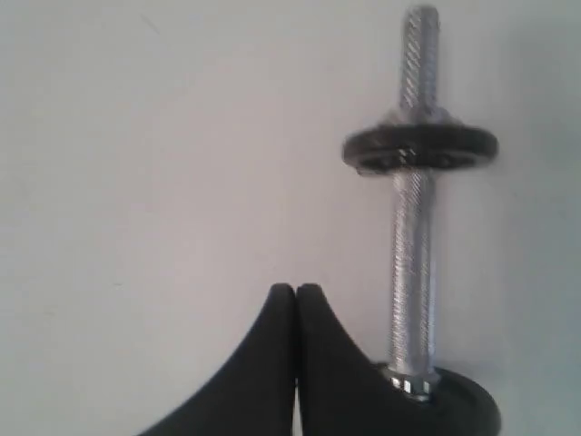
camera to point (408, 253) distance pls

280 mm

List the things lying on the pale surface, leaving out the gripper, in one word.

Dumbbell

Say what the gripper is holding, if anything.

The gripper doesn't appear to be holding anything.

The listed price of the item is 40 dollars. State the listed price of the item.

The listed price is 40 dollars.

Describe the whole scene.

A silver metal bar with round black plates lies on a plain, pale surface. Dark gripper fingers reach in from the bottom edge of the view, and the image is slightly blurry.

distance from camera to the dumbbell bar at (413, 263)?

279 mm

